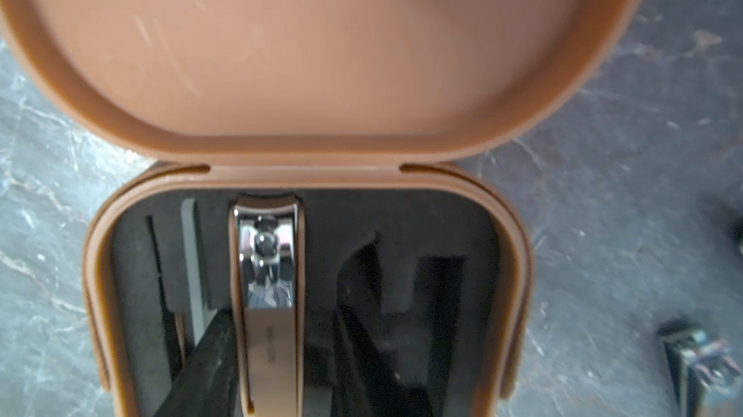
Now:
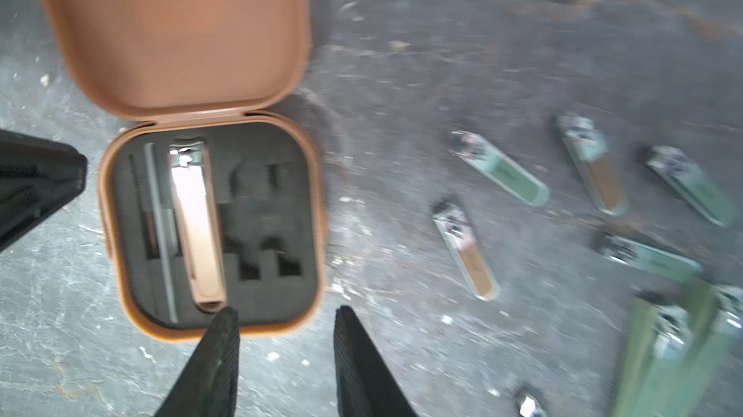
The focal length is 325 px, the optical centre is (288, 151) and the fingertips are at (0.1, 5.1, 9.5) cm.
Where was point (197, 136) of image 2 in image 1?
[287, 191]
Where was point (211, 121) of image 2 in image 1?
[328, 176]
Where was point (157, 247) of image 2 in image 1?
[191, 366]
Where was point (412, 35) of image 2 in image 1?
[739, 22]
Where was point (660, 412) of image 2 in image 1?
out of view
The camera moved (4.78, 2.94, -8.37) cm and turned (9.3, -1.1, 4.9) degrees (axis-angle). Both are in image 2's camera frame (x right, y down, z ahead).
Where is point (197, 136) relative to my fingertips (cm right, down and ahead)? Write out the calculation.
Same point in image 1: (287, 191)
Lens distortion: small
Without the rotation = (287, 191) rotated by (-9.3, 1.1, -4.9) degrees = (299, 246)
Disparity in y = 246 - 136 = 110 px
Pixels from centre = 246 - 151 = 95 px
Depth = (focal length * move down - pixels from centre * move ahead) / disparity = (325 * 2.94 - 95 * (-8.37)) / 110 = (955.5 - (-795.15)) / 110 = 1750.65 / 110 = 15.9 cm
Right of the camera = (x - centre x) * depth / focal length = (197 - 288) * 15.9 / 325 = -4.5 cm
Down from the camera = (y - centre y) * depth / focal length = (136 - 151) * 15.9 / 325 = -0.7 cm
Offset = (right, down, depth) - fingertips = (-4.5, -0.7, 15.9) - (0.1, 5.1, 9.5) = (-4.6, -5.8, 6.4) cm
Would the fingertips close on that exact spot? no
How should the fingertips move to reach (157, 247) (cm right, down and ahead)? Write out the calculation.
Same point in image 1: (191, 366)
Lens distortion: small
Without the rotation = (191, 366) rotated by (-9.3, 1.1, -4.9) degrees = (208, 459)
Disparity in y = 459 - 247 = 212 px
Pixels from centre = 459 - 151 = 308 px
Depth = (focal length * move down - pixels from centre * move ahead) / disparity = (325 * 2.94 - 308 * (-8.37)) / 212 = (955.5 - (-2577.96)) / 212 = 3533.46 / 212 = 16.7 cm
Right of the camera ≈ -6.7 cm
Down from the camera ≈ 4.6 cm
Offset = (right, down, depth) - fingertips = (-6.7, 4.6, 16.7) - (0.1, 5.1, 9.5) = (-6.8, -0.5, 7.2) cm
Would the fingertips close on that exact spot? no
